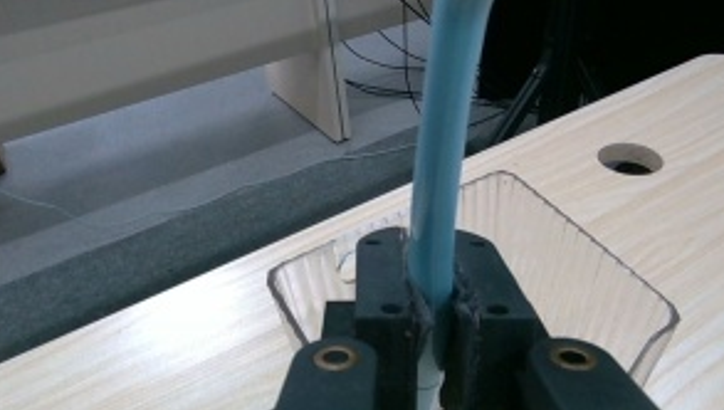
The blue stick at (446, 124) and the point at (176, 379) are 10.5 inches apart.
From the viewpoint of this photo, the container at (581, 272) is 7.7 inches away.
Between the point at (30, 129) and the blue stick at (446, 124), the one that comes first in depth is the blue stick at (446, 124).
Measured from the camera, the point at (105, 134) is 80.9 inches away.
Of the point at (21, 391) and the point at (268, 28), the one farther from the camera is the point at (268, 28).
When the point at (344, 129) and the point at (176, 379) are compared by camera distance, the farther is the point at (344, 129).
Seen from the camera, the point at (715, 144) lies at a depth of 17.0 inches.
